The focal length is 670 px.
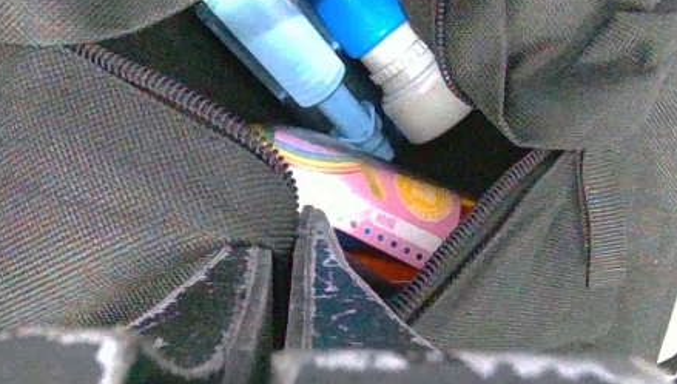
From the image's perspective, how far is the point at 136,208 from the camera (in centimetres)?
12.5

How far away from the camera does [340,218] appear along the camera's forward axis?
192 millimetres

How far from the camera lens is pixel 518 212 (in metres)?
0.187

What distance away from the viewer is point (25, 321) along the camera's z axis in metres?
0.132

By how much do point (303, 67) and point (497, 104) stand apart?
0.184 feet

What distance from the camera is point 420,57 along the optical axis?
0.192m

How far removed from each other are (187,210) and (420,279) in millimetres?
86

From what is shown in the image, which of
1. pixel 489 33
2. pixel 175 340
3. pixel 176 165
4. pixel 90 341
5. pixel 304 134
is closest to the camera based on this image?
pixel 90 341

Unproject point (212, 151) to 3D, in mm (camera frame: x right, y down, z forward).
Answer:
(-24, -8, 126)

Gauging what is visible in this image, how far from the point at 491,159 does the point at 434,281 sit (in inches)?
1.86

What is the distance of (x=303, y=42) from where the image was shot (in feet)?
0.617

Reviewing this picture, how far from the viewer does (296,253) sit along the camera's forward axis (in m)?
0.115

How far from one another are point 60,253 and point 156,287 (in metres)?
0.020

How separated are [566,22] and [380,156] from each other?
6.7 cm

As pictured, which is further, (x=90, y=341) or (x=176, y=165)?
(x=176, y=165)

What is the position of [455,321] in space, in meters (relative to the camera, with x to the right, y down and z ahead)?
(0.033, 0.036, 0.191)

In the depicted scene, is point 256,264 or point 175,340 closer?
point 175,340

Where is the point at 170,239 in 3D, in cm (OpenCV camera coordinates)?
(-3.2, 0.9, 12.5)

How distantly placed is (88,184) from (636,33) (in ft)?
0.460

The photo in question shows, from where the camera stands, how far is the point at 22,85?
0.430 feet

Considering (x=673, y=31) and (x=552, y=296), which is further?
(x=552, y=296)

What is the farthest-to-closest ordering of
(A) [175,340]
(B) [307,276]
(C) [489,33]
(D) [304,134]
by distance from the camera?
(D) [304,134], (C) [489,33], (B) [307,276], (A) [175,340]

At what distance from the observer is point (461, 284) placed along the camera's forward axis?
18.7 cm
